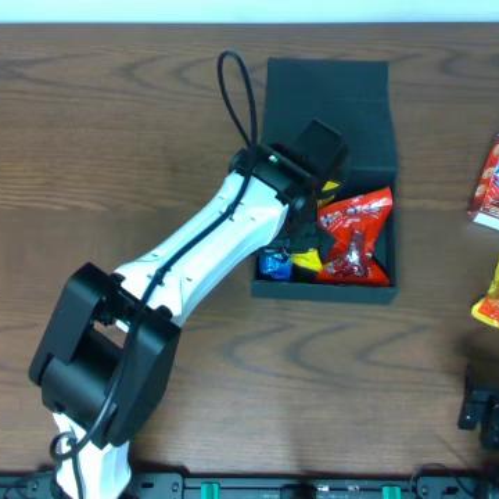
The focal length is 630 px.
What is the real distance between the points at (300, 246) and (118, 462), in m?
0.321
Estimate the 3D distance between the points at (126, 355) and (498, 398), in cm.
42.4
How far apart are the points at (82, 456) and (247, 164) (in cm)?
30.6
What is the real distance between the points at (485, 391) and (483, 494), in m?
0.119
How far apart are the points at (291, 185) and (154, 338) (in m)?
0.216
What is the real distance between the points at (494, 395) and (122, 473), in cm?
40.8
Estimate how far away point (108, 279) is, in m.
0.475
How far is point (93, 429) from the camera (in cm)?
49.5
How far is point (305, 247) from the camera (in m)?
0.777
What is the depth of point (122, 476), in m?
0.672
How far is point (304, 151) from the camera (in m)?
0.669
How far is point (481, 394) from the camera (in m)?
0.697
